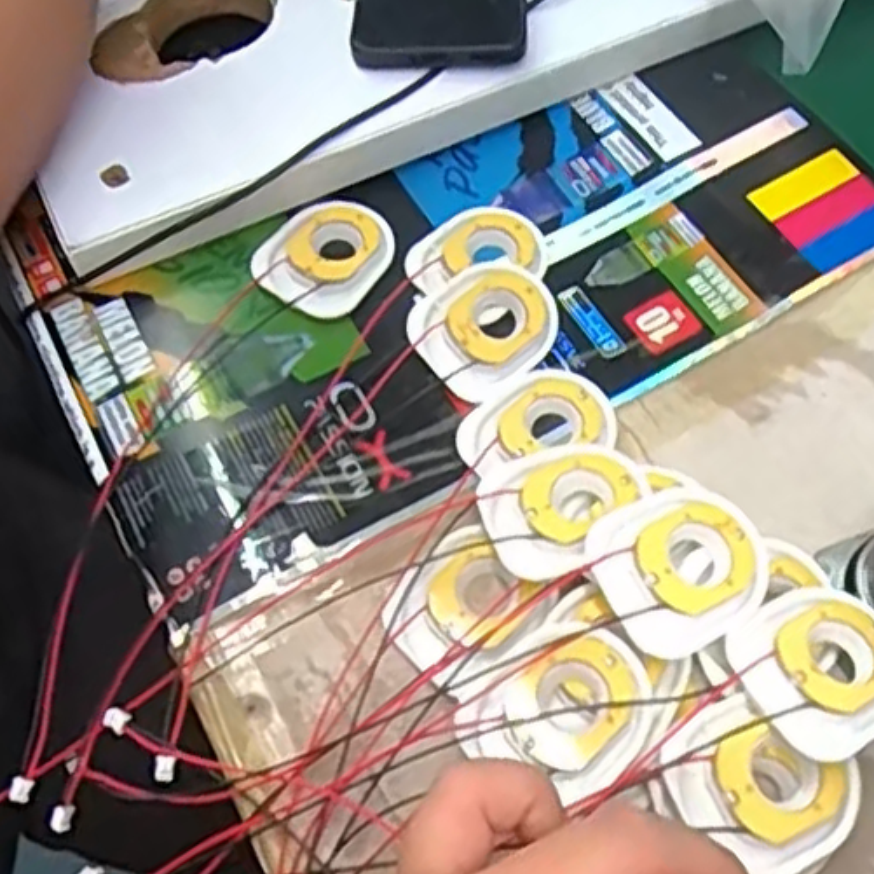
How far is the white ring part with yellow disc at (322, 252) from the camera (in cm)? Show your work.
Opposite edges: (282, 303), (375, 211)
Physical size ≈ 5.5 cm
Size in the image = √((375 − 282)² + (303 − 211)²) = 131 px
Focal length ≈ 1010 px
Distance = focal length × physical size ÷ size in the image = 1010 × 5.5 ÷ 131 = 42.4 cm
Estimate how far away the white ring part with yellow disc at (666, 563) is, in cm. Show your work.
Opposite edges: (611, 611), (753, 525)
Physical size ≈ 5.4 cm
Size in the image = √((753 − 611)² + (611 − 525)²) = 166 px
Distance = focal length × physical size ÷ size in the image = 1010 × 5.4 ÷ 166 = 32.9 cm
